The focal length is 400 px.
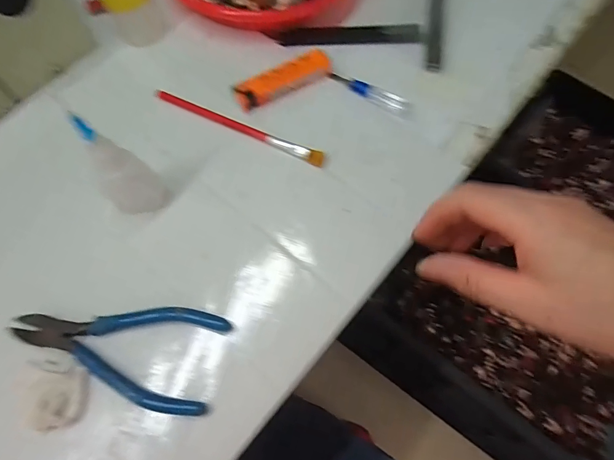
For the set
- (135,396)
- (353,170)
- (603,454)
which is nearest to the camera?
(135,396)

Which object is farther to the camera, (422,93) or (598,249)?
(422,93)

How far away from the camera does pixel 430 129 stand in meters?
0.32

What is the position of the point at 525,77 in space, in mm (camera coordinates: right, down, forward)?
(184, -128, 337)

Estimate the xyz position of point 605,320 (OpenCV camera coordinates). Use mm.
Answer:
(134, 40, 179)

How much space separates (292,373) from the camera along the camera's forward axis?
0.24 metres

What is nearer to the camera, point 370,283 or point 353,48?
point 370,283

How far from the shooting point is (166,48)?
329 mm

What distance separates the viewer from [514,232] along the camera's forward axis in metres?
0.20

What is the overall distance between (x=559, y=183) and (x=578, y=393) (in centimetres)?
43.3

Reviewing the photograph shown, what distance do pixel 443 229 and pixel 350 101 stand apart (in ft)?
0.46

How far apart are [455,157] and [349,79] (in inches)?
4.19

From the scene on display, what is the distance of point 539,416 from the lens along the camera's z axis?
67.3cm

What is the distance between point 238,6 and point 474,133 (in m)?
0.22

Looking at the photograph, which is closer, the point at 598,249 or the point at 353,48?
the point at 598,249

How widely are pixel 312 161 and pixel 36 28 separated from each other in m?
0.23

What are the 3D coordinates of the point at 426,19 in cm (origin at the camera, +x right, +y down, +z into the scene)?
(10.6, -18.6, 35.4)

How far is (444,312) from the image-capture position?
2.373 feet

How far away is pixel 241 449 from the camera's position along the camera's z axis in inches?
8.84

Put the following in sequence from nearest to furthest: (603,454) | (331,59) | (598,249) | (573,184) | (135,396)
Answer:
(598,249)
(135,396)
(331,59)
(603,454)
(573,184)

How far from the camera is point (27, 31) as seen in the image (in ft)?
0.96

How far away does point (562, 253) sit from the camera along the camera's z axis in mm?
187

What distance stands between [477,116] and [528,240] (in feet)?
0.51
